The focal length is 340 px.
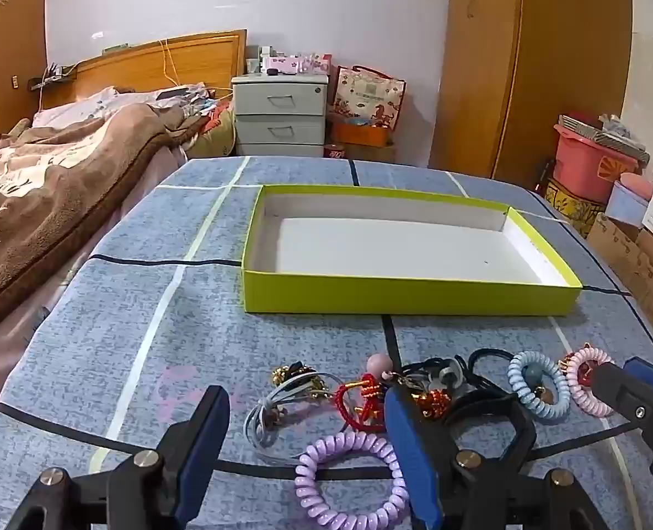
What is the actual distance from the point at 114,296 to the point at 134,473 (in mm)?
197

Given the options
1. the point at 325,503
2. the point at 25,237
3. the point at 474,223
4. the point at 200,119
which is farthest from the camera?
the point at 200,119

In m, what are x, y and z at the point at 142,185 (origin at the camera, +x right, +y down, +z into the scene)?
(-0.402, -0.187, 0.662)

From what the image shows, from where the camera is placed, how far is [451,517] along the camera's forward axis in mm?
54

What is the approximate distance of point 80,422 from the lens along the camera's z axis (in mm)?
134

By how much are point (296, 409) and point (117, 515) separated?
12.7cm

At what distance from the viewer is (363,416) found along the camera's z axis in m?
0.145

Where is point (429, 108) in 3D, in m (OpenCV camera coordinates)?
(0.578, -0.884, 1.699)

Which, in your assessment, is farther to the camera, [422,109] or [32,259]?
[422,109]

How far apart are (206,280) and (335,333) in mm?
107

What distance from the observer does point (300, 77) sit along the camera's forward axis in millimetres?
1269

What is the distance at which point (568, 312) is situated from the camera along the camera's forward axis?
0.796 ft

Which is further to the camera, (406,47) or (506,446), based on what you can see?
(406,47)

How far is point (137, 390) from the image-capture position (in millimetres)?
160

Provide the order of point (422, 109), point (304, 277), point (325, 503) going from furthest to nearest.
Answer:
point (422, 109)
point (304, 277)
point (325, 503)

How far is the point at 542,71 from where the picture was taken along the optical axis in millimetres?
843

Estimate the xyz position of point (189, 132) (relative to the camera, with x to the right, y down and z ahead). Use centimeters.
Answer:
(-47.0, -48.0, 106.4)

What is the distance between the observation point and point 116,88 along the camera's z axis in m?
1.494

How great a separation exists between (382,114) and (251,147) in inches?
26.86

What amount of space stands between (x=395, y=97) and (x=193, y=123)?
97.8 cm

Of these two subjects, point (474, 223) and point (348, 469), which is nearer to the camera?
point (348, 469)

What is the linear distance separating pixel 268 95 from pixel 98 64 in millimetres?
1220

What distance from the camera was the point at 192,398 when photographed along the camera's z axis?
6.39 inches
